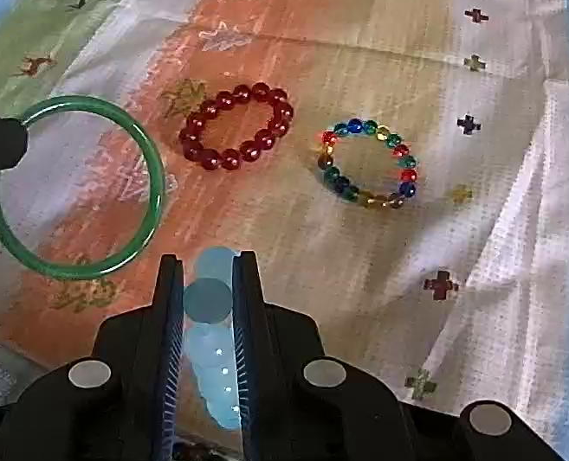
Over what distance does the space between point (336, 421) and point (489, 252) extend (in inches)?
9.61

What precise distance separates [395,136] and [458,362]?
0.147 m

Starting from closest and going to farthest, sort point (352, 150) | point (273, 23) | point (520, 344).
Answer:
point (520, 344) < point (352, 150) < point (273, 23)

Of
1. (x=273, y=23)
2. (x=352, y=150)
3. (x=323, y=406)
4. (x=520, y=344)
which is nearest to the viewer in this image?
(x=323, y=406)

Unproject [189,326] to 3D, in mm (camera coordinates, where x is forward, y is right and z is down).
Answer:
(119, -21, 22)

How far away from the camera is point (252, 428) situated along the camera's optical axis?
7.6 cm

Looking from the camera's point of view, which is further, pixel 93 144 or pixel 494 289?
pixel 93 144

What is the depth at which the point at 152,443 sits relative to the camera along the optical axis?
69mm

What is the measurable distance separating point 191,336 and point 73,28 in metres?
0.379

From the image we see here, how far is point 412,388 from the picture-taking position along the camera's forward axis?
0.255 m

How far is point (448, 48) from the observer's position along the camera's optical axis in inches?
14.49

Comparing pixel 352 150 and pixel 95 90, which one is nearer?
pixel 352 150

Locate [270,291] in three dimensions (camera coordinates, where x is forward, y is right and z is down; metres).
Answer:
(0.290, -0.007, 0.034)

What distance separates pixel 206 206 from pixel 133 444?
256mm

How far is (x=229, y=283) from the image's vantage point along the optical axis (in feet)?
0.398

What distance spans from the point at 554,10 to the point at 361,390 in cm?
42.8

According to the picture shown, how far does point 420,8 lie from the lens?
39.2 cm

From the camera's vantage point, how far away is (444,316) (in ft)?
0.902

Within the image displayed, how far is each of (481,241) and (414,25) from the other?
0.608 ft

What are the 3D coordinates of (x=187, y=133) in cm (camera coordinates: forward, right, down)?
(34.4, -6.4, -6.4)

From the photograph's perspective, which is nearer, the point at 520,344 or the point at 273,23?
the point at 520,344

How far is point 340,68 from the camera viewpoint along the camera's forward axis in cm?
36.5

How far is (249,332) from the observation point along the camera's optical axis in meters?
0.096
